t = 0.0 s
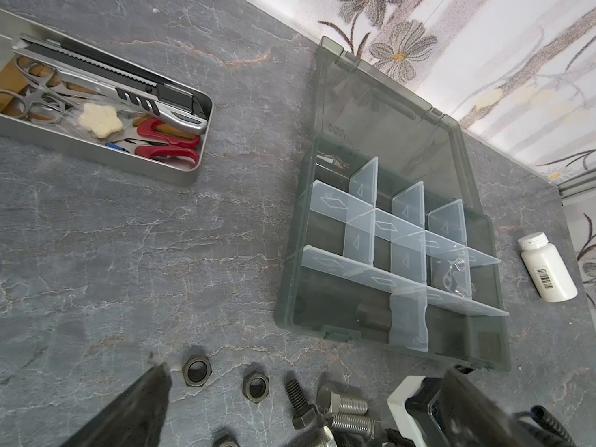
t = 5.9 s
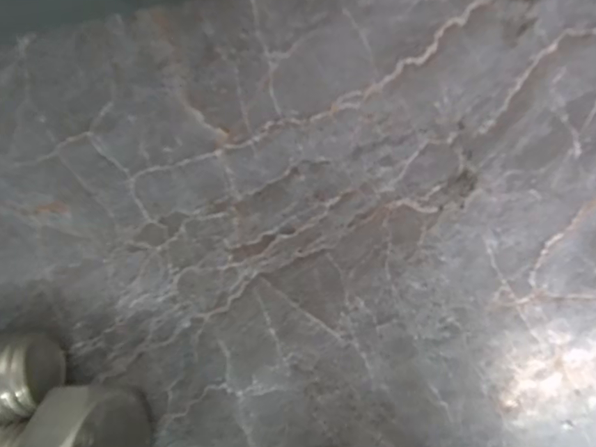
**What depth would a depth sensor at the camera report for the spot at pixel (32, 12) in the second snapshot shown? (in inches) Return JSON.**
{"result_in": 3.4}

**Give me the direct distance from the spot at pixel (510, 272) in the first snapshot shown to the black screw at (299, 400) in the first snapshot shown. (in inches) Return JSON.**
{"result_in": 16.9}

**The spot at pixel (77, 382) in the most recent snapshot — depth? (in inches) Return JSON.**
{"result_in": 3.9}

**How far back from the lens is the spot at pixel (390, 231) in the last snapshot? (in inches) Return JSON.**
{"result_in": 3.4}

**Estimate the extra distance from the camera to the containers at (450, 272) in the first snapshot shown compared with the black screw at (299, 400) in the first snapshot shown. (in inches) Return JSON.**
{"result_in": 4.2}

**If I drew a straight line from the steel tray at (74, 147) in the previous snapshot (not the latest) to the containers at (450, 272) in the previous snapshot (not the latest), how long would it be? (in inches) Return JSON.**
{"result_in": 16.3}

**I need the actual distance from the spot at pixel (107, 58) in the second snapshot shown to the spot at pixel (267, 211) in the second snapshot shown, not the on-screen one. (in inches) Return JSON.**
{"result_in": 1.5}

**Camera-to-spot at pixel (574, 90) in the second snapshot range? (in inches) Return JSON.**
{"result_in": 3.0}

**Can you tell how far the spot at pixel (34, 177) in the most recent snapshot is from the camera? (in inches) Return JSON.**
{"result_in": 3.7}

